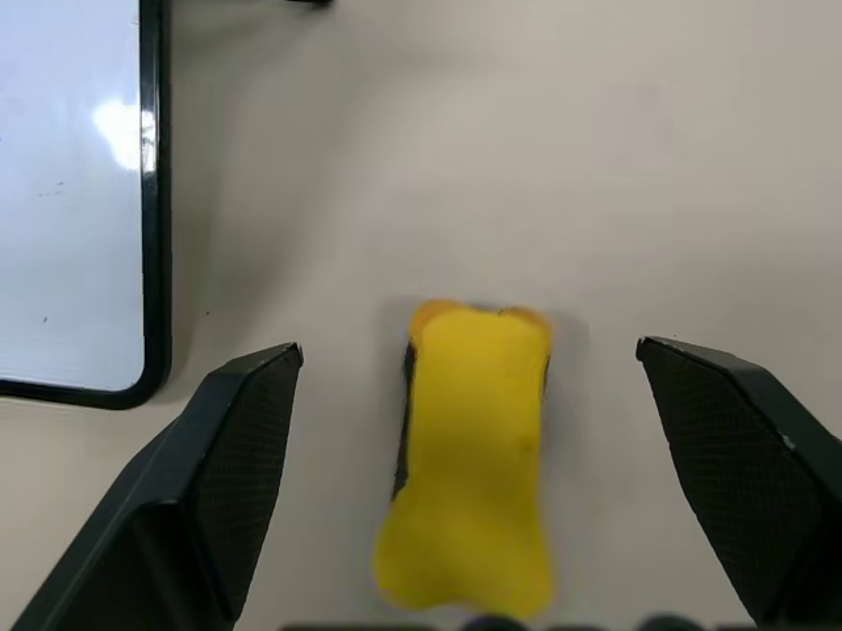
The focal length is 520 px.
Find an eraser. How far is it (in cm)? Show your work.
Location: (467, 472)
Endpoints: (461, 605), (487, 311)
Size in the image = √((487 − 461)² + (605 − 311)²) = 295 px
Actual size ≈ 7.3 cm
Distance = focal length × actual size / size in the image = 520 × 7.3 / 295 = 12.9 cm
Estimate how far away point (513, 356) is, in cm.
13.6
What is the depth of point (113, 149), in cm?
12.9
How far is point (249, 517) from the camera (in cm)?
7.4
